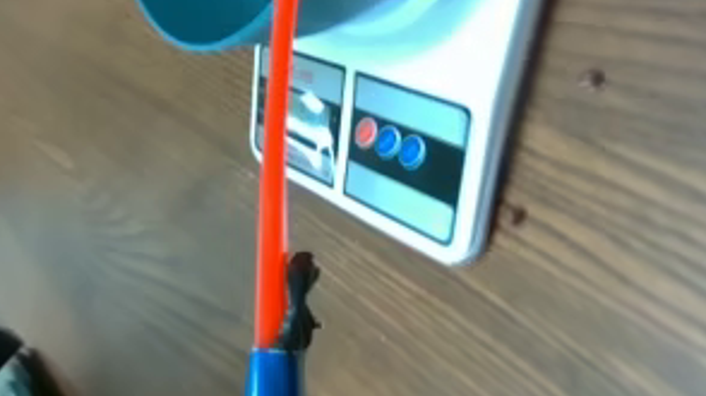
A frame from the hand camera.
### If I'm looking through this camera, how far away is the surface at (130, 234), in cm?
56.3 centimeters.

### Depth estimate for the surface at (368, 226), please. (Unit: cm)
36.3 centimeters.

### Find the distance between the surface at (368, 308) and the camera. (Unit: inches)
14.3 inches.

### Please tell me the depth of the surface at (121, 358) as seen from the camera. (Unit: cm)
57.5 centimeters.

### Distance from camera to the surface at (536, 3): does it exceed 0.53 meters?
No.

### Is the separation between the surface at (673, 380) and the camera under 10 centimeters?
No.

